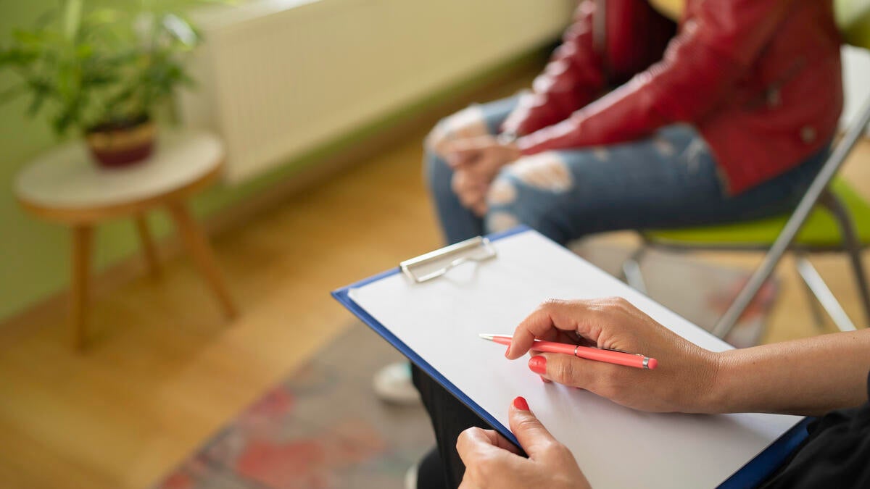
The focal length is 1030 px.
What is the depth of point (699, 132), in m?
1.296
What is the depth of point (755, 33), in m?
1.211
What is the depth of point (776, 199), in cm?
132.9
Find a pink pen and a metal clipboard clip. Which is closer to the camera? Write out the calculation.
Pink pen: at (584, 351), depth ≈ 76.7 cm
Metal clipboard clip: at (447, 258), depth ≈ 92.1 cm
Comparison: 76.7 < 92.1
Answer: pink pen
